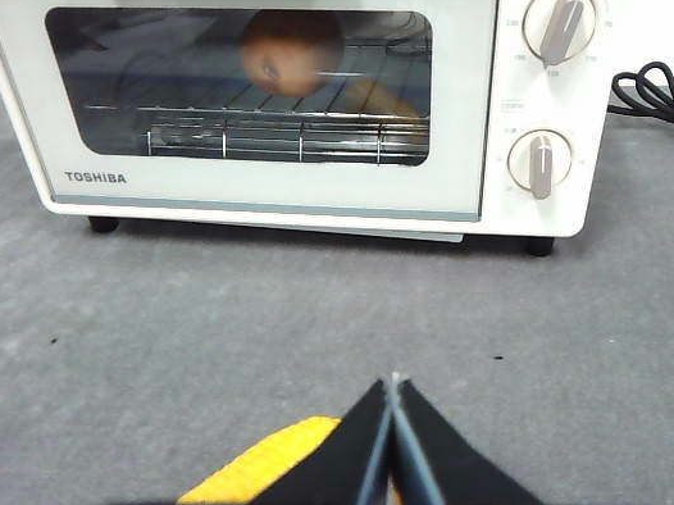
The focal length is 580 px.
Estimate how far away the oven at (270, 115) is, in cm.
34.9
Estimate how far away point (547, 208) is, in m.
0.357
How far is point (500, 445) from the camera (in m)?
0.265
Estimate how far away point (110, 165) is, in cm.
37.5
